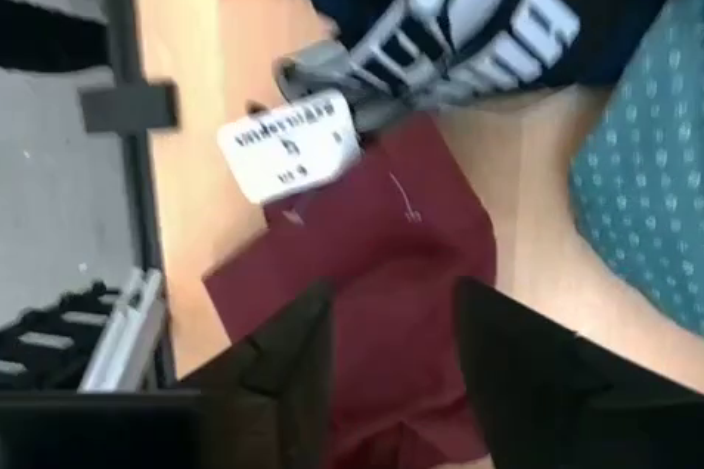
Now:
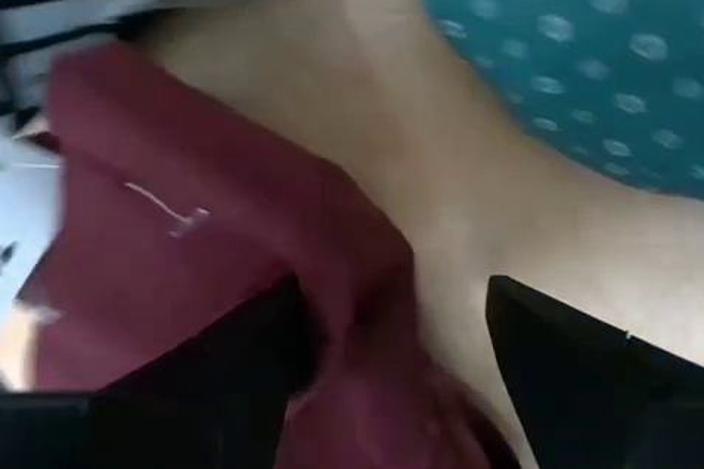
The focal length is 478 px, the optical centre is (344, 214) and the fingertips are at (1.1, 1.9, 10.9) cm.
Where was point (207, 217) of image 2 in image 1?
[421, 218]
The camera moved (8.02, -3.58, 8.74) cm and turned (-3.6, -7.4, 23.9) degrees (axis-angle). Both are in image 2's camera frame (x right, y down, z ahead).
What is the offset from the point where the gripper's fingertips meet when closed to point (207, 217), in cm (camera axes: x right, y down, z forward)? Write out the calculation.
Same point in image 1: (421, 218)
Lens distortion: small
Corrected for the turn = (421, 218) rotated by (3.6, 7.4, -23.9) degrees = (473, 143)
Parallax in x = 473 - 207 = 266 px
Pixels from centre = 473 - 344 = 129 px
Depth = (focal length * move right - pixels from centre * move ahead) / parallax = (478 * 8.02 - 129 * 8.74) / 266 = (3833.56 - 1127.46) / 266 = 2706.1 / 266 = 10.2 cm
Right of the camera = (x - centre x) * depth / focal length = (207 - 344) * 10.2 / 478 = -2.9 cm
Down from the camera = (y - centre y) * depth / focal length = (217 - 214) * 10.2 / 478 = 0.1 cm
Offset = (right, down, depth) - fingertips = (-2.9, 0.1, 10.2) - (1.1, 1.9, 10.9) = (-4.0, -1.8, -0.7) cm
Is that point where the fingertips would close? no
